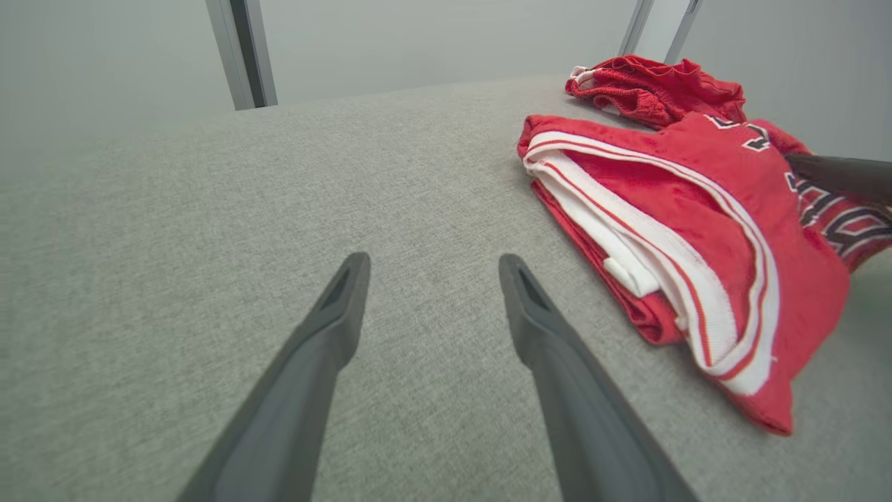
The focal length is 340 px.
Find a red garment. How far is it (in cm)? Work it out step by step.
Location: (658, 91)
Opposite edges: (565, 85), (745, 99)
Apparent size = sqrt((745 - 565)^2 + (99 - 85)^2) = 181 px
Physical size: about 18.1 cm
Depth = focal length * physical size / apparent size = 340 * 18.1 / 181 = 34.0 cm
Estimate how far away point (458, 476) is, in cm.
10.7
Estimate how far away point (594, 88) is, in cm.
37.0
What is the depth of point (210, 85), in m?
0.525
